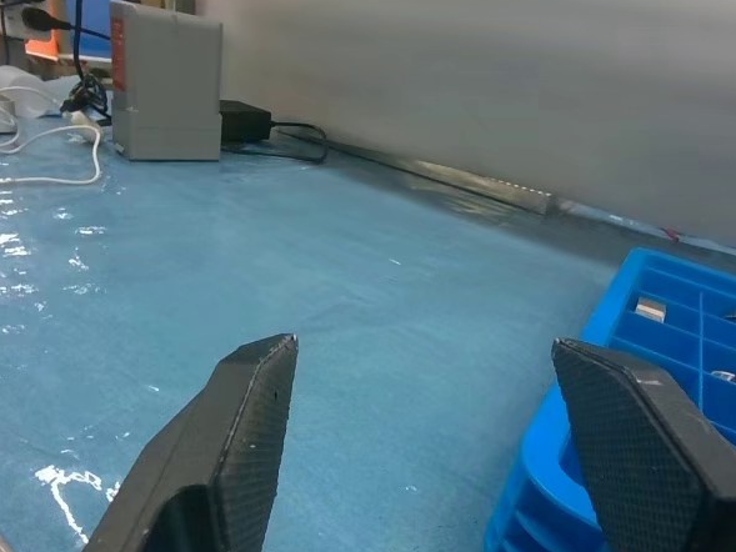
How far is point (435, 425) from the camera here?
9.50 inches

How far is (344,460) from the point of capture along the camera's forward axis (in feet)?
0.684

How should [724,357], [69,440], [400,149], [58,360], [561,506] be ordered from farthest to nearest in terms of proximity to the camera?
1. [400,149]
2. [724,357]
3. [58,360]
4. [69,440]
5. [561,506]

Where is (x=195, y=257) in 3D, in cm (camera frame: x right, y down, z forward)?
(-13.4, -1.4, 38.4)

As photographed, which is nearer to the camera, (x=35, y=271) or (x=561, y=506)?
(x=561, y=506)

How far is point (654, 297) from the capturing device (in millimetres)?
380

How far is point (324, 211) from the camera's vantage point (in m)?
0.549

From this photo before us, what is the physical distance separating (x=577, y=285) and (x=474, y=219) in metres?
0.193

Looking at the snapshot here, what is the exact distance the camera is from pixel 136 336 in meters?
0.273

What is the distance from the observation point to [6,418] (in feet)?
0.666

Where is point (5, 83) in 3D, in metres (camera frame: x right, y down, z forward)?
(-0.511, -0.273, 0.702)

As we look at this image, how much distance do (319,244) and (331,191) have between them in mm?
193

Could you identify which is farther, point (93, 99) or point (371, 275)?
point (93, 99)

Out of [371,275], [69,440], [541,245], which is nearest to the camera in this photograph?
[69,440]

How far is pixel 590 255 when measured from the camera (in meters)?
0.560

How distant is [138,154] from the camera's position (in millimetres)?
621

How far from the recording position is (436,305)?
372 millimetres

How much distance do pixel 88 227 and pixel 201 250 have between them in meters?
0.100

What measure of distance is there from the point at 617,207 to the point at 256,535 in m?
0.753

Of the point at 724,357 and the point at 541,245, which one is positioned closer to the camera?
the point at 724,357

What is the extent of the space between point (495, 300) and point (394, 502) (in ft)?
0.782

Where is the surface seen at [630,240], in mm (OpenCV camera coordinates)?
(355, -48, 654)

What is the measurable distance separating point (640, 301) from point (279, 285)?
0.907 feet
